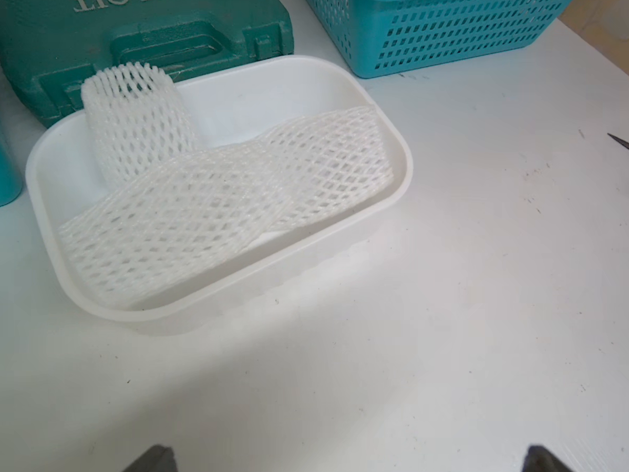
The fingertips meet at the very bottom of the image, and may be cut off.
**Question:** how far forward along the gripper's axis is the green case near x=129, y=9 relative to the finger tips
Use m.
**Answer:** Roughly 0.317 meters ahead of the tips.

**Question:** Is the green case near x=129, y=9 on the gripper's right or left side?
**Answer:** My answer: left.

